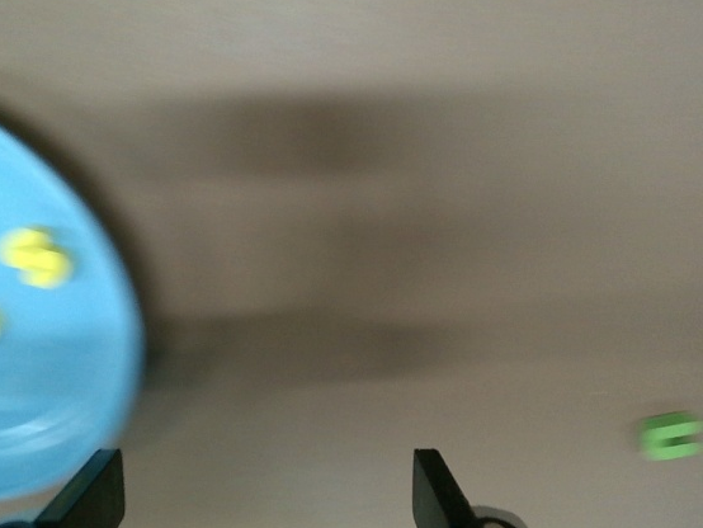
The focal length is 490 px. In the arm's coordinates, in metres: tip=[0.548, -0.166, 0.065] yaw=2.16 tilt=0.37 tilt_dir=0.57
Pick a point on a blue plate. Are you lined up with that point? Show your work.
Blue plate: pixel (5, 420)
Where the gripper would land: (279, 340)
Gap right in the image ≈ -0.133 m
Gap up in the image ≈ -0.037 m
Image right, in the arm's axes = (cos(yaw), sin(yaw)) = (cos(2.16), sin(2.16)) = (-0.556, 0.831)
Image up, in the arm's axes = (-sin(yaw), cos(yaw)) = (-0.831, -0.556)
Move = gap right × image right + gap up × image up = -0.133 × (-0.556, 0.831) + (-0.037) × (-0.831, -0.556) = (0.105, -0.090) m
New position = tip + move = (0.548, -0.166) + (0.105, -0.090) = (0.653, -0.256) m
Length of the move = √(0.105² + (-0.090)²) = 0.138 m
Lined up (within 0.02 m)? 0.138 ≥ 0.02, so no
